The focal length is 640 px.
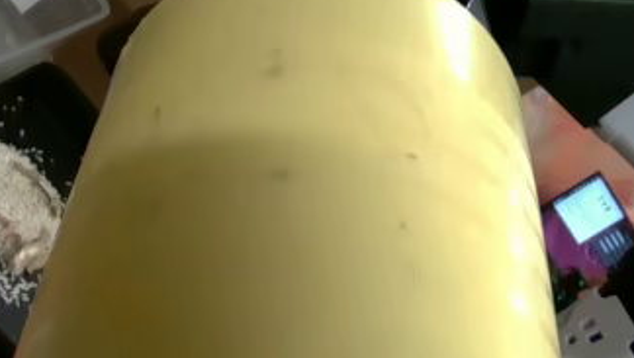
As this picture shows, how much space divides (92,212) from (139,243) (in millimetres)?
10

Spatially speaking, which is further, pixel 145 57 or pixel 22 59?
pixel 22 59

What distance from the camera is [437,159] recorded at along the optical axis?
0.216 ft

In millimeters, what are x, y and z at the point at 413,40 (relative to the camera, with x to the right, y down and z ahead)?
(11, -16, 75)

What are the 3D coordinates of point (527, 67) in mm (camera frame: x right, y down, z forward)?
(75, -40, 231)

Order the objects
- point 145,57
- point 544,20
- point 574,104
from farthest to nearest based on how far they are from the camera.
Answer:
point 574,104
point 544,20
point 145,57

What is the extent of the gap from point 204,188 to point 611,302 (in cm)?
40.4

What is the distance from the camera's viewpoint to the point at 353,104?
6.6 centimetres

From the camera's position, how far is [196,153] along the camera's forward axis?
2.51 inches

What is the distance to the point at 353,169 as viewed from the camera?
2.42 inches

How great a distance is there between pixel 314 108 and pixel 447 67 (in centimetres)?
2.0

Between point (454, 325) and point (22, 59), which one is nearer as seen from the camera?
point (454, 325)

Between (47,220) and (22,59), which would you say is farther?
(47,220)

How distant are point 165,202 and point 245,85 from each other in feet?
0.052

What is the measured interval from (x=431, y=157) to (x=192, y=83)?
28mm

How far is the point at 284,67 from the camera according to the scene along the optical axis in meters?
0.069

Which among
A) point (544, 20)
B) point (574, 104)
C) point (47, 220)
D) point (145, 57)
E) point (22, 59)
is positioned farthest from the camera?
point (47, 220)

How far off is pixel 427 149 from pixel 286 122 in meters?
0.015

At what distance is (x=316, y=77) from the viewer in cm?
6.8

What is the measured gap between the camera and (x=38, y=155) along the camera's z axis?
0.555 meters

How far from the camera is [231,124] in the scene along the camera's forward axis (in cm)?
6.5

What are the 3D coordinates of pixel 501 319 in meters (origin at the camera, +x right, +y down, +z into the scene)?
(0.018, 0.013, 0.061)

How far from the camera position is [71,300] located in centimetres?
6.1
